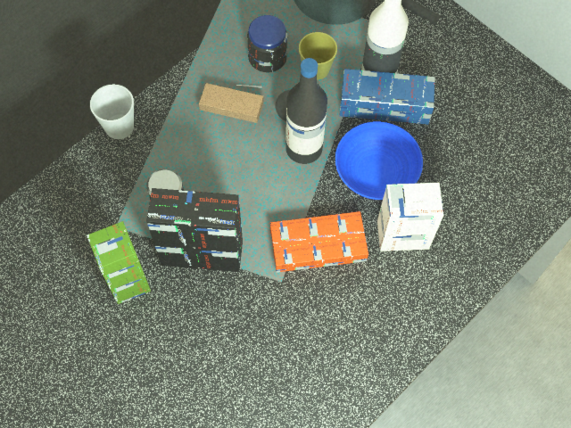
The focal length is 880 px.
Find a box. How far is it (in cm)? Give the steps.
Position in the image: (318, 242)
Opposite edges: (272, 247), (364, 236)
Apparent span = √((364 - 272)² + (247 - 236)²) = 93 px
True span ≈ 17.8 cm
Distance = focal length · true span / apparent span = 880 · 17.8 / 93 = 168.4 cm
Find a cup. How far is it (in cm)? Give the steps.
Position in the image: (113, 109)
Opposite edges: (111, 85), (111, 137)
Apparent span = 137 - 85 = 52 px
True span ≈ 10.7 cm
Distance = focal length · true span / apparent span = 880 · 10.7 / 52 = 181.1 cm
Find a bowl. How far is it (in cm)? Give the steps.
Position in the image: (377, 159)
Opposite edges: (340, 177), (414, 140)
Apparent span = √((414 - 340)² + (177 - 140)²) = 83 px
True span ≈ 16.9 cm
Distance = focal length · true span / apparent span = 880 · 16.9 / 83 = 179.2 cm
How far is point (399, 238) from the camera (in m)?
1.663
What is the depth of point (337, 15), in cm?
190.4
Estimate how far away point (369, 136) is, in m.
1.797
